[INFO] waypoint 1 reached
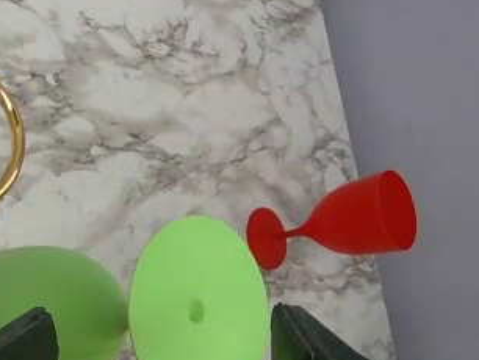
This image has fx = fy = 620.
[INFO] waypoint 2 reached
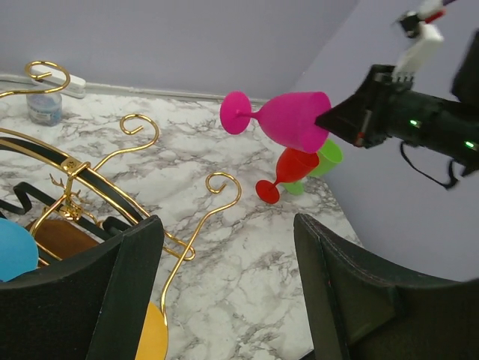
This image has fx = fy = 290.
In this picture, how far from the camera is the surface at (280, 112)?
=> 40.8 cm.
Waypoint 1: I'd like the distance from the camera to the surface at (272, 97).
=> 80.0 cm.
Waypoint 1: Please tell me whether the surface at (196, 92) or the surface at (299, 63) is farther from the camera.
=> The surface at (299, 63).
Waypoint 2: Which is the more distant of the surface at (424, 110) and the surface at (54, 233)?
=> The surface at (54, 233).
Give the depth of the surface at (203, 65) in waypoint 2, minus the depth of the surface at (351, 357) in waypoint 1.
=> 71.1 cm.
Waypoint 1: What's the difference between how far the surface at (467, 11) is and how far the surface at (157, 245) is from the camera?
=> 64.0 cm.
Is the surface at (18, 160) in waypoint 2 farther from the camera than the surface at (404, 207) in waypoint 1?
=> No.
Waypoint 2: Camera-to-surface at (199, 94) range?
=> 88.2 cm.
